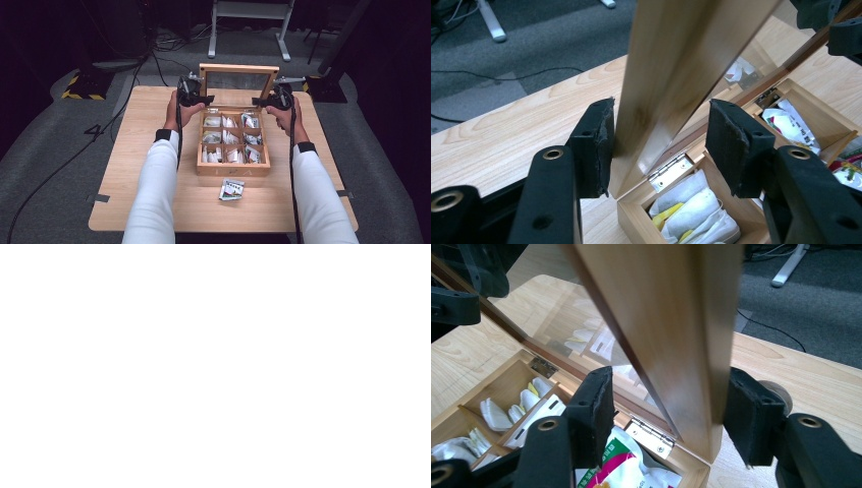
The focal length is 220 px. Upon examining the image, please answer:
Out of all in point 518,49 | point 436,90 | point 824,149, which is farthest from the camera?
point 518,49

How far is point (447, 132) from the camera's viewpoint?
0.818ft

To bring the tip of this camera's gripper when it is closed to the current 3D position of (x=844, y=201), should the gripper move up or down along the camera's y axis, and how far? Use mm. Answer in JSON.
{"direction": "down", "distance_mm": 17}

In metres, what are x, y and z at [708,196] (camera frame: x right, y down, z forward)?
(0.052, 0.062, 0.184)

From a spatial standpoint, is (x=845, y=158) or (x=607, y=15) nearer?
(x=845, y=158)

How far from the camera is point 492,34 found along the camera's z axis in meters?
1.30

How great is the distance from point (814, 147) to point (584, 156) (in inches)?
9.88

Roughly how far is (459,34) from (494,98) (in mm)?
589

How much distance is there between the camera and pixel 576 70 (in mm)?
1241

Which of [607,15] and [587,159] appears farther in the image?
[607,15]

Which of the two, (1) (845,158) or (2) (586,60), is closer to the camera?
(1) (845,158)

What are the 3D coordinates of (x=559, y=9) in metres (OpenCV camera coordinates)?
(-0.620, -0.804, 1.564)

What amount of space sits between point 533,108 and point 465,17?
1646 mm

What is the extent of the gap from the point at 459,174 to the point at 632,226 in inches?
7.85

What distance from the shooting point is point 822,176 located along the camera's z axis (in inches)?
2.39

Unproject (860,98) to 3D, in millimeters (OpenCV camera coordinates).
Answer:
(341, -38, 349)

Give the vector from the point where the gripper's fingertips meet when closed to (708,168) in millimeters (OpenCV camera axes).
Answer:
(41, 36, 72)

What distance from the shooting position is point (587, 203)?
0.22 metres

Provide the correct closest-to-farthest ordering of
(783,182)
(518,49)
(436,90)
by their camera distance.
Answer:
(783,182), (436,90), (518,49)

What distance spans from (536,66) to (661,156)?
128.0 cm

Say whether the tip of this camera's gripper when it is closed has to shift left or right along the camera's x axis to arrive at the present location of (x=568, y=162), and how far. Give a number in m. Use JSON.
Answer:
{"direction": "left", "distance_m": 0.034}

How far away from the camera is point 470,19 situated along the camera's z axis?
1.40 meters

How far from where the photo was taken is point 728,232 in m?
0.17

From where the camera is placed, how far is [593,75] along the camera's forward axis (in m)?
0.32

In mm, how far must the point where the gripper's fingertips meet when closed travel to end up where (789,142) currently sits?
143

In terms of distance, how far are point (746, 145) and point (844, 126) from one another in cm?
21.8

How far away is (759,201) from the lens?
0.548 feet
